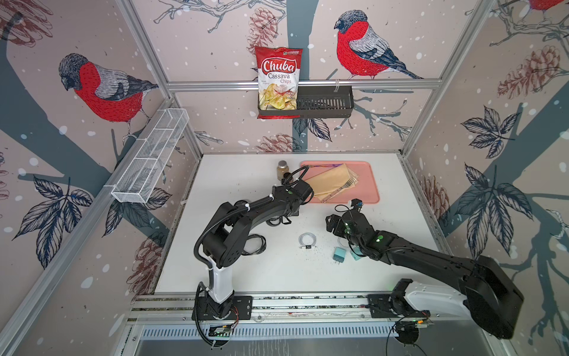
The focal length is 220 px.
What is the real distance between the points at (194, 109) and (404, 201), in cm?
110.5
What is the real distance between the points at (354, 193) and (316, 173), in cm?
21.1
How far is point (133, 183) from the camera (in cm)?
70.8
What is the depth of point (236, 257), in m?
0.52
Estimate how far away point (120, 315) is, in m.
0.70
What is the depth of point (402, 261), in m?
0.55
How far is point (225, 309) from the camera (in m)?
0.65
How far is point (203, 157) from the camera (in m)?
1.23
